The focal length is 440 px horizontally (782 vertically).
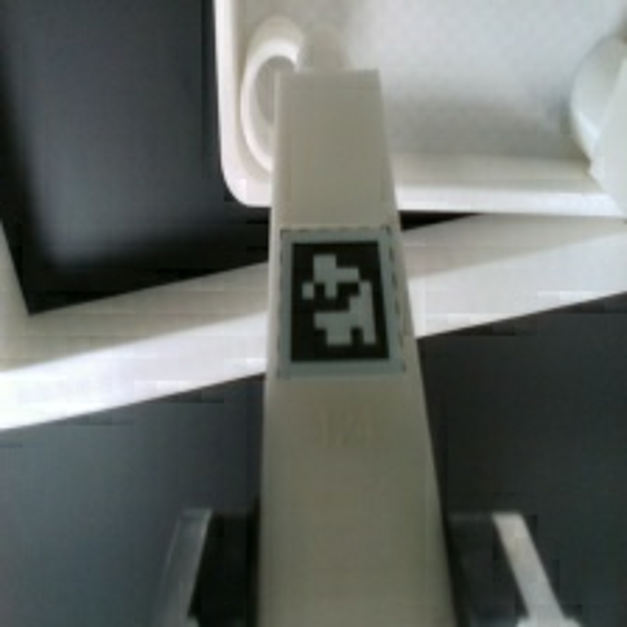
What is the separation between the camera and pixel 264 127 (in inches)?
8.04

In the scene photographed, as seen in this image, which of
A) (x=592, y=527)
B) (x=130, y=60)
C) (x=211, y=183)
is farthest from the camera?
(x=592, y=527)

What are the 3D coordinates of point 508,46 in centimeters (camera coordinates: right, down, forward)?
(9.2, -7.1, 21.5)

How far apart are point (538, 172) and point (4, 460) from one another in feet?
1.050

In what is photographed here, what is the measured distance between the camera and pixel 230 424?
0.275 metres

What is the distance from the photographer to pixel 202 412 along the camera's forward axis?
0.272 meters

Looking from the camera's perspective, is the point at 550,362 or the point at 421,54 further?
the point at 550,362

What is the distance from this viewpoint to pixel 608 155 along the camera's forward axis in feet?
0.648

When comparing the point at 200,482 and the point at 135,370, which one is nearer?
the point at 135,370

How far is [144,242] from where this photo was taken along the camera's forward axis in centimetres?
23.4

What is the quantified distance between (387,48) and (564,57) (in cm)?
8.9

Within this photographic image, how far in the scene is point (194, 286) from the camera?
0.237 metres

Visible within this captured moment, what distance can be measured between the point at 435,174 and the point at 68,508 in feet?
0.830

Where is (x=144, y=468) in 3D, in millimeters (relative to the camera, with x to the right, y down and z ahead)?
(-110, 57, 280)

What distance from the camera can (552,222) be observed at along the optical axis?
224mm

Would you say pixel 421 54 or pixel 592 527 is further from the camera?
pixel 592 527

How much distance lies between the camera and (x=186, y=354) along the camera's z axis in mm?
220

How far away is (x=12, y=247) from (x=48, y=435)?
72mm

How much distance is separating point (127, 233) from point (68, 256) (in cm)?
3.2

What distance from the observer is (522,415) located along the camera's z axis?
29.1 centimetres

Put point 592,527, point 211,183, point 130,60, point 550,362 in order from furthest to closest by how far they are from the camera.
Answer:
point 592,527, point 550,362, point 211,183, point 130,60

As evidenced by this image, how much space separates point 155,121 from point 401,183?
12.0cm

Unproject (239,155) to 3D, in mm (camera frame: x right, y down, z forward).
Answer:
(-34, -37, 191)
